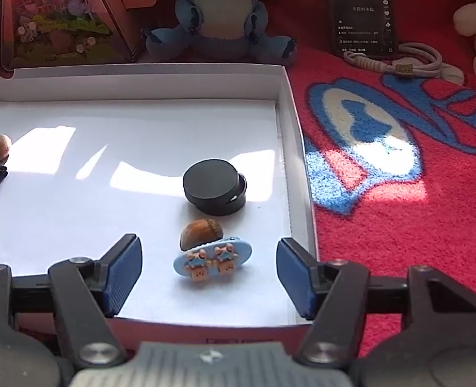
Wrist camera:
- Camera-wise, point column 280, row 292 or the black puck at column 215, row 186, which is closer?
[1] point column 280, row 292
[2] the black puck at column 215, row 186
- [1] point column 280, row 292
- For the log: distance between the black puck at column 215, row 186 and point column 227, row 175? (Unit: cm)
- 1.1 cm
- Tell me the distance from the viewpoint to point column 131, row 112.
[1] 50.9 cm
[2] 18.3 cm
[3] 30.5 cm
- [3] 30.5 cm
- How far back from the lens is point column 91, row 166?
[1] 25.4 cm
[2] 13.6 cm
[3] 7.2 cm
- [1] 25.4 cm
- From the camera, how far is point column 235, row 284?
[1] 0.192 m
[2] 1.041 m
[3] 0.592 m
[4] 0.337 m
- [1] 0.192 m
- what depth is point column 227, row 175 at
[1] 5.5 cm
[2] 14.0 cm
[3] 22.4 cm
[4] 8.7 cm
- [3] 22.4 cm
